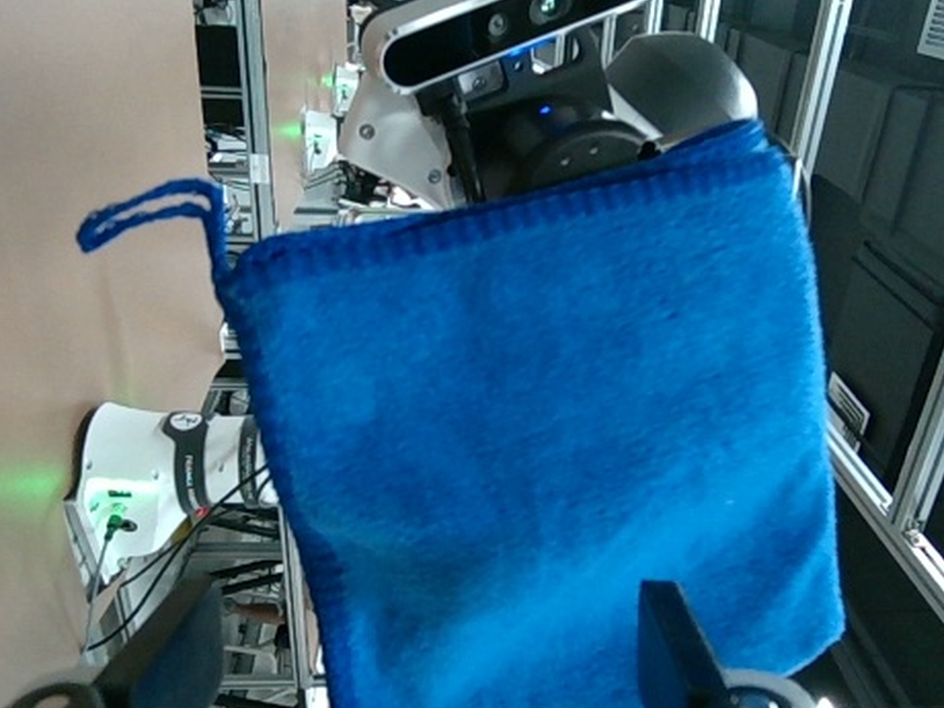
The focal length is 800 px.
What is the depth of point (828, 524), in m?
0.173
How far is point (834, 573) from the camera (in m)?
0.176
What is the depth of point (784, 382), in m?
0.163
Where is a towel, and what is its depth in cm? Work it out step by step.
Location: (534, 491)
Opposite edges: (283, 513), (816, 282)
Span in pixels = sqrt((816 - 283)^2 + (513 - 282)^2) = 581 px
Physical span: about 11.4 cm
Distance from the camera = focal length * physical span / span in pixels = 800 * 11.4 / 581 = 15.7 cm
